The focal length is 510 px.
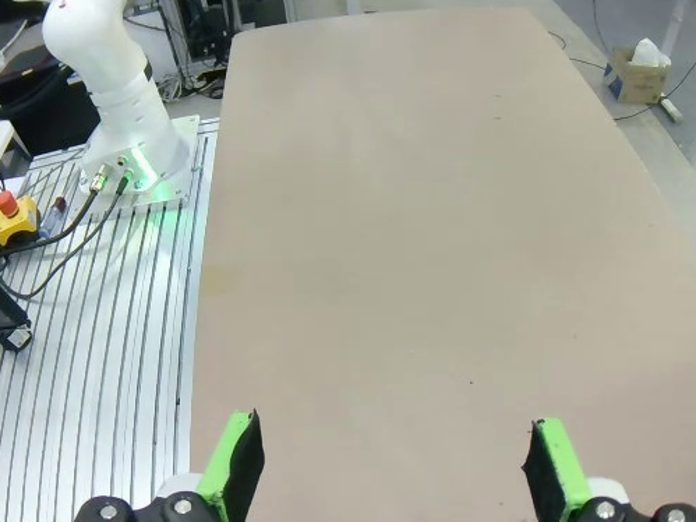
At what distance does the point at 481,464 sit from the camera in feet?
1.343

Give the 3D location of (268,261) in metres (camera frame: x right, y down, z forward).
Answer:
(-0.090, 0.001, 0.565)

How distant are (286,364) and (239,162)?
0.315m

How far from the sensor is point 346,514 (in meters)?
0.395

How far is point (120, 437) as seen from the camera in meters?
0.594

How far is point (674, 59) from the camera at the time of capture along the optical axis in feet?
7.571

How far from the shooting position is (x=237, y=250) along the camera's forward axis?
0.578 metres

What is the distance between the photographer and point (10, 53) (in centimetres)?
321.5

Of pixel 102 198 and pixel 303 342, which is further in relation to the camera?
pixel 102 198

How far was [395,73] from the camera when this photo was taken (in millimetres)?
773

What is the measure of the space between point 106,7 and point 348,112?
0.387 metres

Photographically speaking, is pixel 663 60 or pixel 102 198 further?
pixel 663 60

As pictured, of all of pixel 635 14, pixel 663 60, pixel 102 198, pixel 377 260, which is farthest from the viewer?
pixel 635 14

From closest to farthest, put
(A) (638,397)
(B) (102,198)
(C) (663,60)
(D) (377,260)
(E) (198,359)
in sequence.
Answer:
(A) (638,397) → (E) (198,359) → (D) (377,260) → (B) (102,198) → (C) (663,60)

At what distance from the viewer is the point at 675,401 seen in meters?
0.414

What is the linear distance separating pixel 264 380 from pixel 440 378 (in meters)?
0.170

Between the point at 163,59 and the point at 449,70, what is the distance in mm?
1979

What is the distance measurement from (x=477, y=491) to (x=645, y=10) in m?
3.491

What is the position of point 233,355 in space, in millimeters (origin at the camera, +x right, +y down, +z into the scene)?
(-117, 96, 498)

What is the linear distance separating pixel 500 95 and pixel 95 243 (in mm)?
711

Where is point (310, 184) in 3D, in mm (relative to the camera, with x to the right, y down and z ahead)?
(-48, -97, 632)

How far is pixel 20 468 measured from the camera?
1.863ft
